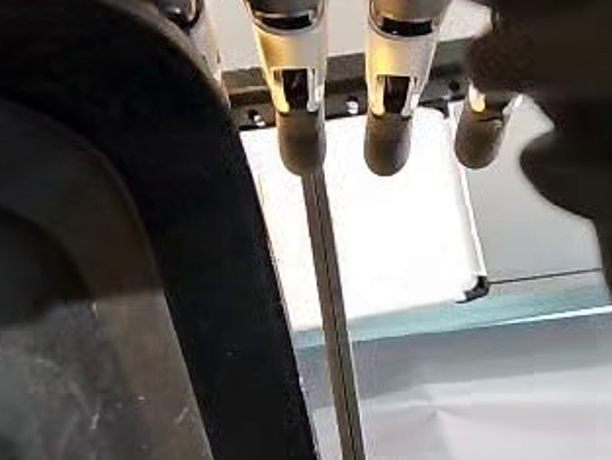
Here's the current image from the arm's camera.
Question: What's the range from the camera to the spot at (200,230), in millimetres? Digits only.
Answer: 146

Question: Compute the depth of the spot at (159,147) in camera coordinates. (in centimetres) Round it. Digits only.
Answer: 14

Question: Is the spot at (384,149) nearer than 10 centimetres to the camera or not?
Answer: no

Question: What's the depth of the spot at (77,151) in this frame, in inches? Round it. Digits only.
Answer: 5

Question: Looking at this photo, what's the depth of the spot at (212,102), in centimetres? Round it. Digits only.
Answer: 13

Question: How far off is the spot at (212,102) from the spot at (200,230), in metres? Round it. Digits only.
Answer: 0.03

